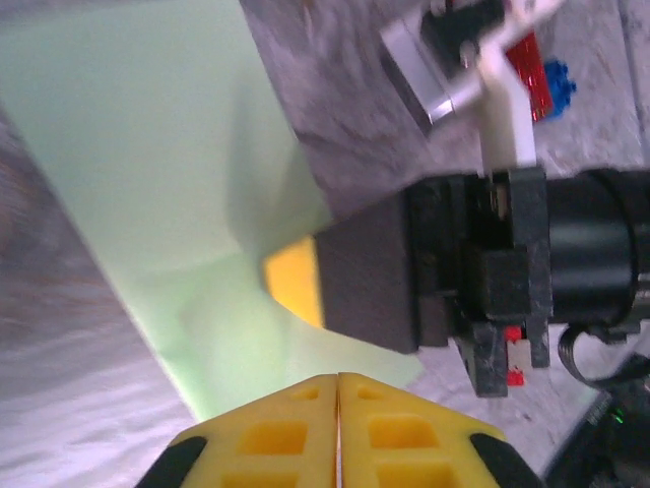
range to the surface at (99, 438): 5.5 inches
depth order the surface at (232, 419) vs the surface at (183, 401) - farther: the surface at (183, 401)
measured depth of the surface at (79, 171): 5.4 inches
